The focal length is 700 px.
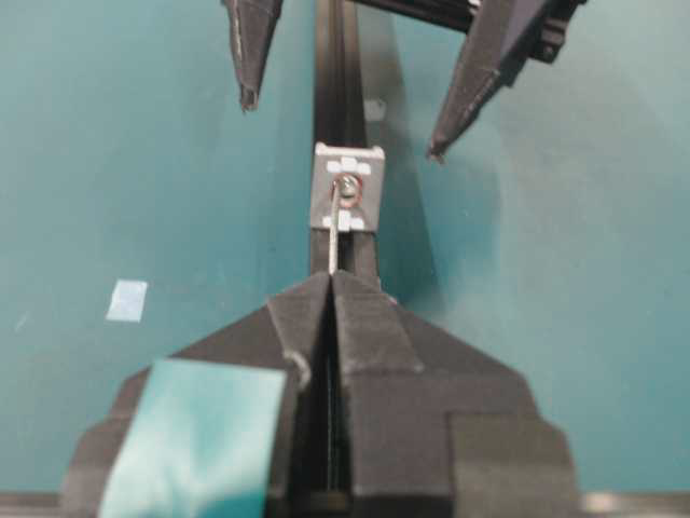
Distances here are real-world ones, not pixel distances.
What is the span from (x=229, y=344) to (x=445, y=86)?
0.275 metres

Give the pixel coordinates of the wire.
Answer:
(335, 241)

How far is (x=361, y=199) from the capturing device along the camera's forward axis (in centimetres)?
19.9

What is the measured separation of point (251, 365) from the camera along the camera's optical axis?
97 millimetres

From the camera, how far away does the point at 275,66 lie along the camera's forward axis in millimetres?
346

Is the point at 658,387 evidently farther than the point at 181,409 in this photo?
Yes

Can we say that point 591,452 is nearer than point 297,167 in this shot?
Yes

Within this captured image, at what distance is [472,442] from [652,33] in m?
0.424

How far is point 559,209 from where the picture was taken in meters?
0.286

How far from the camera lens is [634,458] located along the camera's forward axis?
203mm

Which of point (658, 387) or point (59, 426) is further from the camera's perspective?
point (658, 387)

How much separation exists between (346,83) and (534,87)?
0.136 metres

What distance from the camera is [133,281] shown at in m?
0.231

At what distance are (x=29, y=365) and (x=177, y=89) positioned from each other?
161 millimetres

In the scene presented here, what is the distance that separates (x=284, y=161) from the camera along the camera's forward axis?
0.946 ft

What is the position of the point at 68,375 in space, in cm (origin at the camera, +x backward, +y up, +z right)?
(-20.2, -3.1, -7.8)

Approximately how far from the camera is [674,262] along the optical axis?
0.270 meters

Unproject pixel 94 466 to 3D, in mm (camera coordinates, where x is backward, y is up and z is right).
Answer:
(-78, -22, -27)
